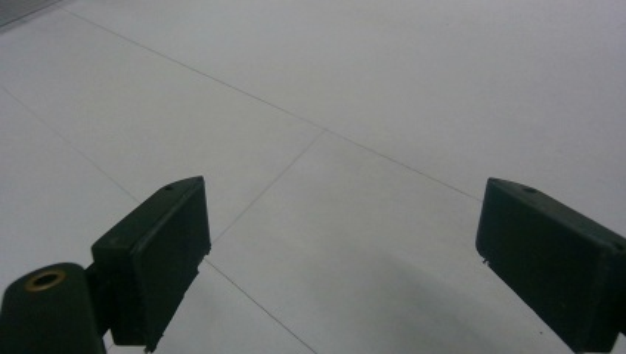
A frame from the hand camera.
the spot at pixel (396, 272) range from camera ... 5.1 inches.
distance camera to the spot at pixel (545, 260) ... 2.8 inches.
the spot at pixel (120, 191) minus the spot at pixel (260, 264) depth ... 1.2 inches.
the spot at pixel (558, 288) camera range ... 2.7 inches.
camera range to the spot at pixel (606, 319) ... 2.4 inches.
